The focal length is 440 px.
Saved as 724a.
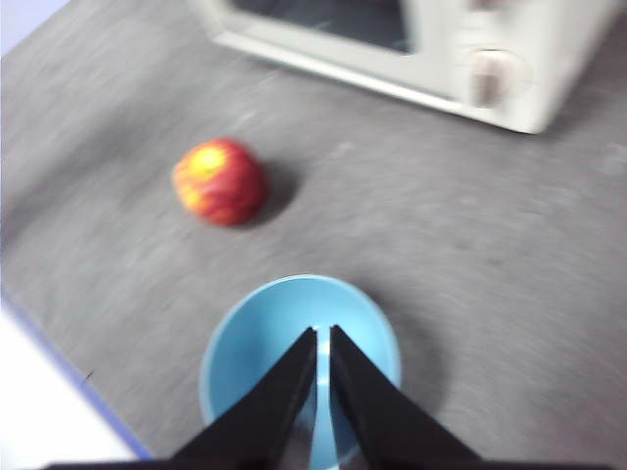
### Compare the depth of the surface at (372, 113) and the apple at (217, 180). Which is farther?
the surface at (372, 113)

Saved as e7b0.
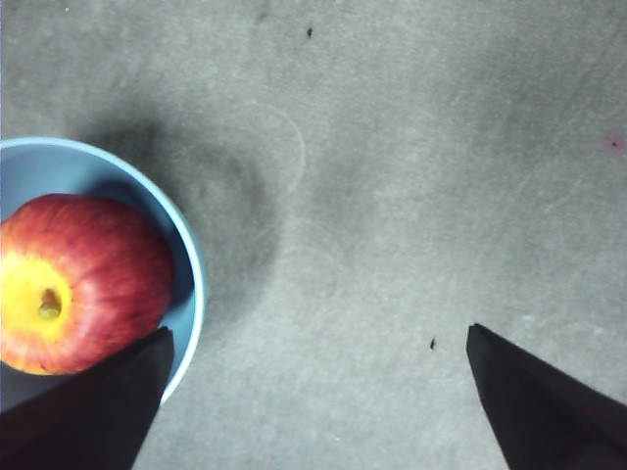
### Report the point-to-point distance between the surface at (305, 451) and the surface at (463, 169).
around 0.164 metres

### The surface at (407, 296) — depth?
around 0.223 metres

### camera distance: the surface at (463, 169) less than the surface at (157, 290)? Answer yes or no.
no

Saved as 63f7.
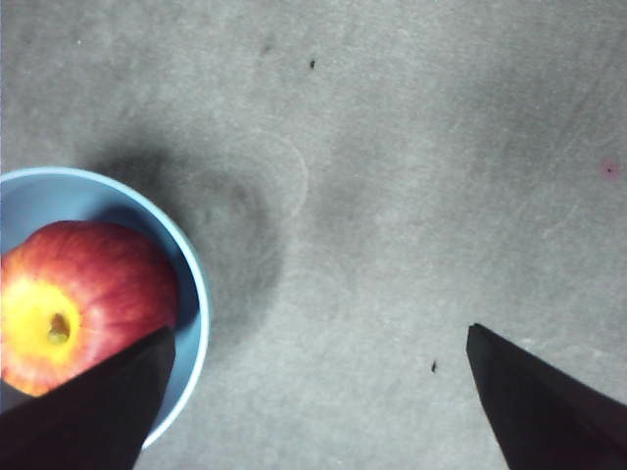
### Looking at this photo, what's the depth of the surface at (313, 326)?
around 0.227 metres

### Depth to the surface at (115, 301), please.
around 0.162 metres

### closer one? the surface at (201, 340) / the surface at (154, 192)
the surface at (201, 340)

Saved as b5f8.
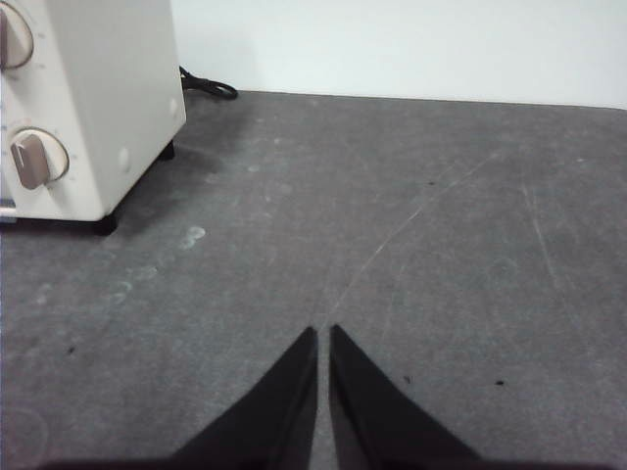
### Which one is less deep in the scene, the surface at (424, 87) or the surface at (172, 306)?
the surface at (172, 306)

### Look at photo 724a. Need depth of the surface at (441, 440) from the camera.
around 0.070 metres

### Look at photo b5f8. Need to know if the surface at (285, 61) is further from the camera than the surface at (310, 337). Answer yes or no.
yes

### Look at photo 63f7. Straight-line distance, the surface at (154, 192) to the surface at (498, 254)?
around 0.178 metres

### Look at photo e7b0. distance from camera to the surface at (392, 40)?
around 0.217 metres

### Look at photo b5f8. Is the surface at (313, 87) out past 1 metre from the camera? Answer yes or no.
no

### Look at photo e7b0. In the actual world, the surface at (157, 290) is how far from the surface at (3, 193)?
around 0.080 metres

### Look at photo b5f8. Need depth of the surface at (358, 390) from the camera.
around 0.085 metres

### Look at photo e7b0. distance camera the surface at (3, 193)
around 0.187 metres

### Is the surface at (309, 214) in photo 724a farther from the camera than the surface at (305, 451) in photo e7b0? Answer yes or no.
yes

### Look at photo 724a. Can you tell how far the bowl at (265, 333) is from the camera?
around 0.314 metres

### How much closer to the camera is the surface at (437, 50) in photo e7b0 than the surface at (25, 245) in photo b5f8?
0.123 metres

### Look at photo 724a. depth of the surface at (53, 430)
around 0.348 metres

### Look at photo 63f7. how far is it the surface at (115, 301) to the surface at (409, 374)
around 0.144 metres

